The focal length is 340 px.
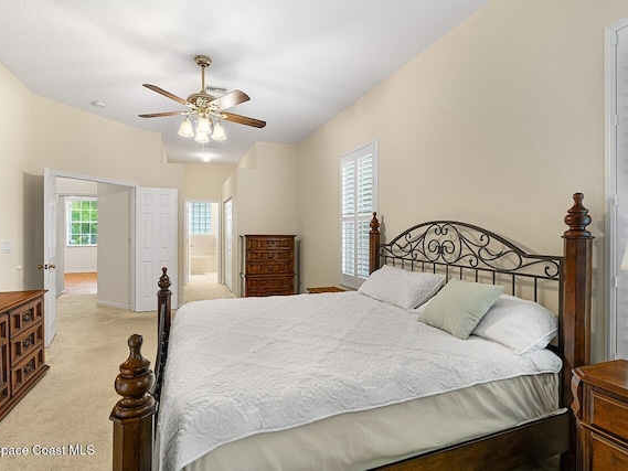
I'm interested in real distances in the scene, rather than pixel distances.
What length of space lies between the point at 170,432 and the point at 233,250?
5668mm

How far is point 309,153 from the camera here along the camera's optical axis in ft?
19.1

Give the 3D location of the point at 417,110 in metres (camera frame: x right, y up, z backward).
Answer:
(0.96, 1.15, -3.20)

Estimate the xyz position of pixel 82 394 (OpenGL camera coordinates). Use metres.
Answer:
(-1.93, -1.32, -2.78)

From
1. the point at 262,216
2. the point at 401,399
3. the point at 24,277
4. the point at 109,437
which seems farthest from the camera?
the point at 262,216

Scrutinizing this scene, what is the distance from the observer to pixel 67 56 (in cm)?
312

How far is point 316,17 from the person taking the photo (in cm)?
259

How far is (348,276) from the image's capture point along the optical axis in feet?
14.6

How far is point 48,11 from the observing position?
97.1 inches

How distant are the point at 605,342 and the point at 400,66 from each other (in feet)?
9.19

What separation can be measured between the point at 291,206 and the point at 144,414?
5.49 m

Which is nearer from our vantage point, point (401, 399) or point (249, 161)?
point (401, 399)

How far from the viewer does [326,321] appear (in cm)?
229

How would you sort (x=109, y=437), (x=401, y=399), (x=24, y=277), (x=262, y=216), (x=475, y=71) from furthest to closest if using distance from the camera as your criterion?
(x=262, y=216) → (x=24, y=277) → (x=475, y=71) → (x=109, y=437) → (x=401, y=399)

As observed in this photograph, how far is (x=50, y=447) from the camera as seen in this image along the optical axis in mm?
2104

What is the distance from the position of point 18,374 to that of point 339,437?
2.88 m

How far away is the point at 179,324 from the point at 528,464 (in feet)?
6.68

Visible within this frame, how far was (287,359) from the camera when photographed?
5.27 feet

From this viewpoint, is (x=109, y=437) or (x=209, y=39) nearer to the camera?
(x=109, y=437)

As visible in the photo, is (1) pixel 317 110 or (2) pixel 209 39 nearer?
(2) pixel 209 39

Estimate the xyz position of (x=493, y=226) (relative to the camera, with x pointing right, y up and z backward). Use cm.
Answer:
(126, 6, -246)

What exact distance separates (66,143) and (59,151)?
0.16m

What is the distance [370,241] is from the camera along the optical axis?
3.74 metres
